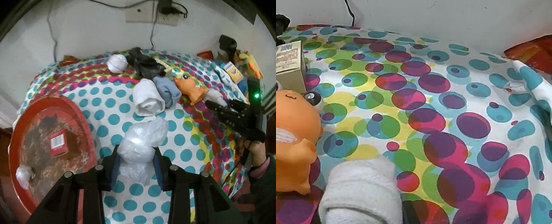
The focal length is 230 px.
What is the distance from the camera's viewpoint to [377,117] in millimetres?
178

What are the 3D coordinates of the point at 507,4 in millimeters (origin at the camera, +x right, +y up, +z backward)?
(115, 128, -241)

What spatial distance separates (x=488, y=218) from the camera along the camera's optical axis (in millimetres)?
109

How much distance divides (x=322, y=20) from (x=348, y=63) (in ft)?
0.42

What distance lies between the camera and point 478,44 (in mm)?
285

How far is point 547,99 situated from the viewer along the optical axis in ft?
0.55

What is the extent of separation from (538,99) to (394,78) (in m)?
0.13

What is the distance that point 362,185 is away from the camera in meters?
0.09

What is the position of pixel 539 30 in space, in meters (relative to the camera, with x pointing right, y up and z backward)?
(0.157, 0.104, -0.247)

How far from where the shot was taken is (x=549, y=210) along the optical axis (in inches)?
5.13

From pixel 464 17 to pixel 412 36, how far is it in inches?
2.79

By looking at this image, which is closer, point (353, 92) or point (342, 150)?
point (342, 150)

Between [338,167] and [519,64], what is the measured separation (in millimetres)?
174

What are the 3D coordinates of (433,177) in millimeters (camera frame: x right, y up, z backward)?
(13, -40, -142)

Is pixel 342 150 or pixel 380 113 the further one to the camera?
pixel 380 113

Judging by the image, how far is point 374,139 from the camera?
0.527 feet

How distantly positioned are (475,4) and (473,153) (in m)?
0.18

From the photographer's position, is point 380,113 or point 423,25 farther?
point 423,25

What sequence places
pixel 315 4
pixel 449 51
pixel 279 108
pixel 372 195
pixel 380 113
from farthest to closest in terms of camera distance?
pixel 315 4 → pixel 449 51 → pixel 380 113 → pixel 279 108 → pixel 372 195

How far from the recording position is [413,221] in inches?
3.60

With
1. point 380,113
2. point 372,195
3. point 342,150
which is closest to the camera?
point 372,195

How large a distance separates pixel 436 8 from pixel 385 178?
0.772 feet

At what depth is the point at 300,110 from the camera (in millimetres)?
127
